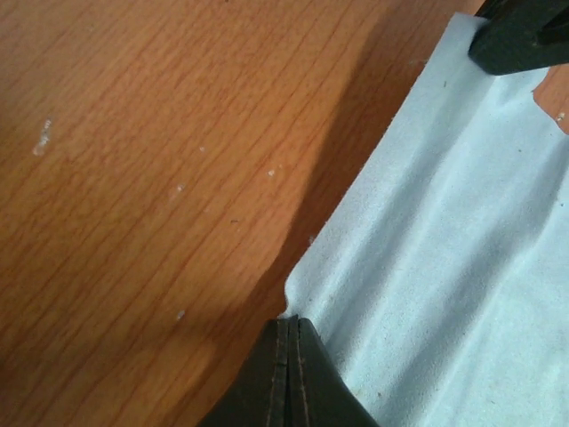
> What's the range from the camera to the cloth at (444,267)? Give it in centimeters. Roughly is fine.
11cm.
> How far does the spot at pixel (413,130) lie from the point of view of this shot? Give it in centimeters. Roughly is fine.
11cm.
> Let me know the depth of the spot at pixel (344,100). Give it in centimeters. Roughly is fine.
11cm.
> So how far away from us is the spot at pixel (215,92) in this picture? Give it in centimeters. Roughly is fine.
10cm.
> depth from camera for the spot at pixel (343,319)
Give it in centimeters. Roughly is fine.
10cm.
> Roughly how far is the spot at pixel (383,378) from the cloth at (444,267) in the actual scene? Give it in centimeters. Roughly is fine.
4cm.
